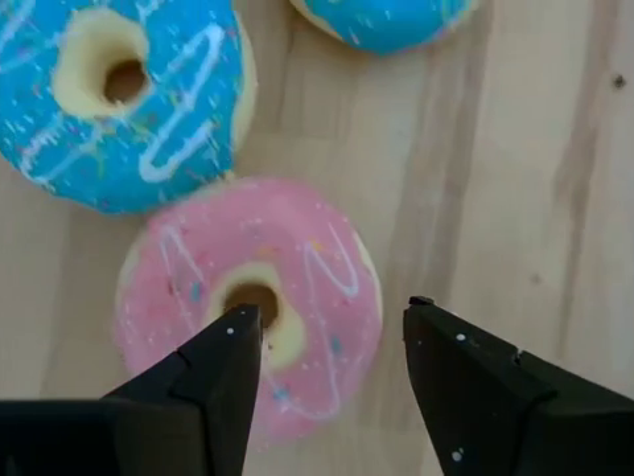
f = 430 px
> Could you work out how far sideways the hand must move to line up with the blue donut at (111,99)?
Left 0.068 meters
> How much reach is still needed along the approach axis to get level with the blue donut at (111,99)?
0.045 meters
